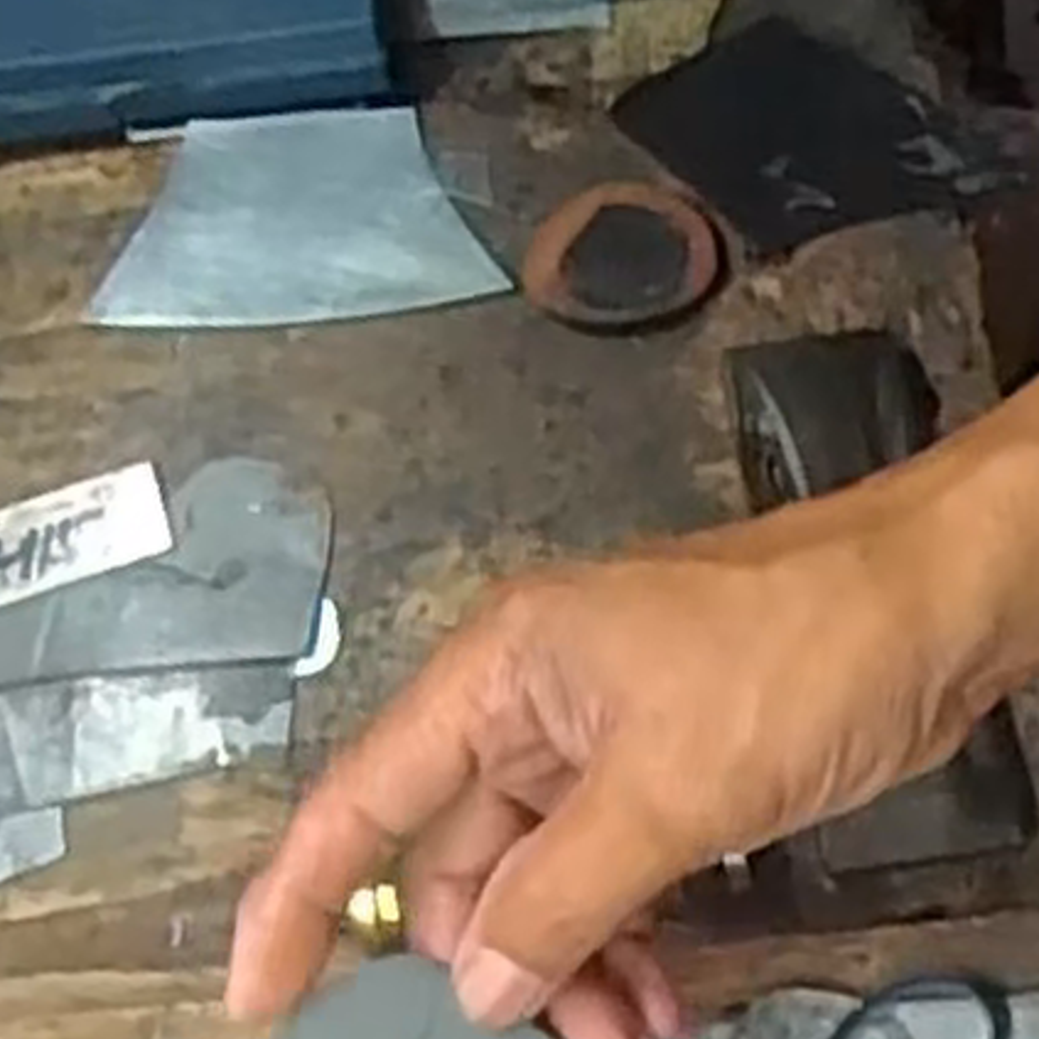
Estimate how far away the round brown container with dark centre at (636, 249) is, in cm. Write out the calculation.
Endpoints: (520, 265), (728, 265)
True span ≈ 6.2 cm
Apparent span = 728 − 520 = 208 px
Focal length ≈ 1860 px
Distance from the camera = focal length × true span ÷ apparent span = 1860 × 6.2 ÷ 208 = 55.4 cm
